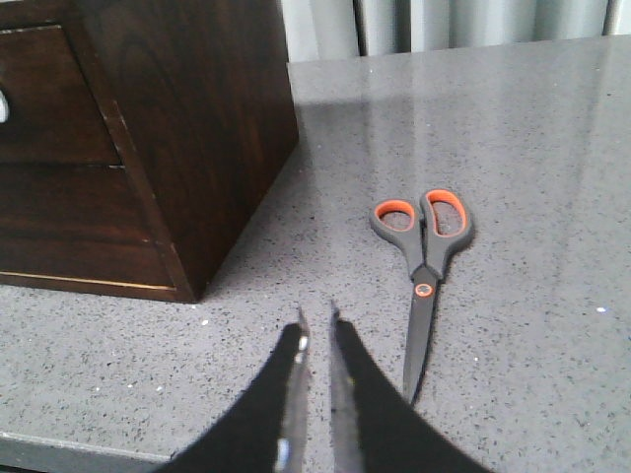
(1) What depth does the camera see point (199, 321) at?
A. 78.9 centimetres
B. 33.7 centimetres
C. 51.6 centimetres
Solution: B.
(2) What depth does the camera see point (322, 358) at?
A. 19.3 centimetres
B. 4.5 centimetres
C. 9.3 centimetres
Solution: C.
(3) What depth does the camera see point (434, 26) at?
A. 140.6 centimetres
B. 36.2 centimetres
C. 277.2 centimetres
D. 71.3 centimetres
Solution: D.
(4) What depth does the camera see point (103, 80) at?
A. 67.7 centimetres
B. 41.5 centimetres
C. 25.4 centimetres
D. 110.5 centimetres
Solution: C.
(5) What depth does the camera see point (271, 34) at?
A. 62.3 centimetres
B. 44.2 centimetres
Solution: B.
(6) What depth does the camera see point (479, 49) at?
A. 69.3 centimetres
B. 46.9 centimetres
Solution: A.
